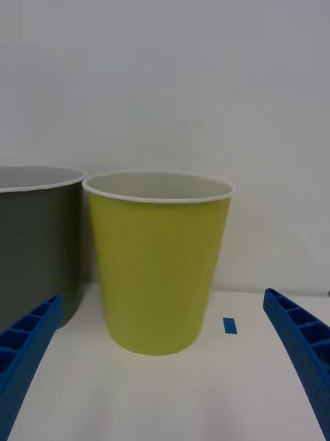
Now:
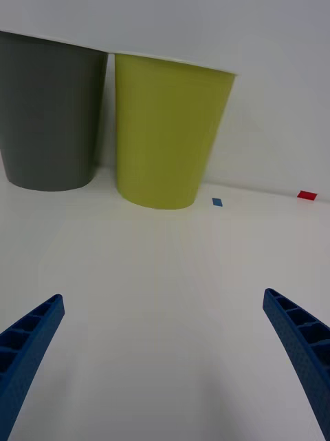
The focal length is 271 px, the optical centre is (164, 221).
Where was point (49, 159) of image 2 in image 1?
[17, 308]
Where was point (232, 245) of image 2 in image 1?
[255, 422]
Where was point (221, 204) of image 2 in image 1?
[234, 330]
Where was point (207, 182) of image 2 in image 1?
[216, 288]
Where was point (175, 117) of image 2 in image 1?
[162, 257]
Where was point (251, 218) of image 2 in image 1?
[276, 350]
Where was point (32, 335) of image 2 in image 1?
on the gripper
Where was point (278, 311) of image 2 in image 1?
on the gripper
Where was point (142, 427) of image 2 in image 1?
out of view
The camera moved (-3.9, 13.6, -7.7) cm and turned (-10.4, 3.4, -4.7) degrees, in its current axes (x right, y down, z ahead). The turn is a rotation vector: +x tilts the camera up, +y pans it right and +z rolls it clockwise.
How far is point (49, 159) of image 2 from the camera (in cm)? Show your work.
Match in image 1: (17, 308)
Lens distortion: small
Corrected for the turn = (17, 308) rotated by (10.4, -3.4, 4.7) degrees = (-3, 246)
Disparity in y = 246 - 159 = 87 px
Pixels from centre = 246 - 221 = 25 px
Depth = (focal length * move down - pixels from centre * move ahead) / disparity = (271 * 13.6 - 25 * (-7.7)) / 87 = (3685.6 - (-192.5)) / 87 = 3878.1 / 87 = 44.6 cm
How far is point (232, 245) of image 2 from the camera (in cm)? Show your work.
Match in image 1: (255, 422)
Lens distortion: small
Corrected for the turn = (255, 422) rotated by (10.4, -3.4, 4.7) degrees = (216, 357)
Disparity in y = 357 - 245 = 112 px
Pixels from centre = 357 - 221 = 136 px
Depth = (focal length * move down - pixels from centre * move ahead) / disparity = (271 * 13.6 - 136 * (-7.7)) / 112 = (3685.6 - (-1047.2)) / 112 = 4732.8 / 112 = 42.3 cm
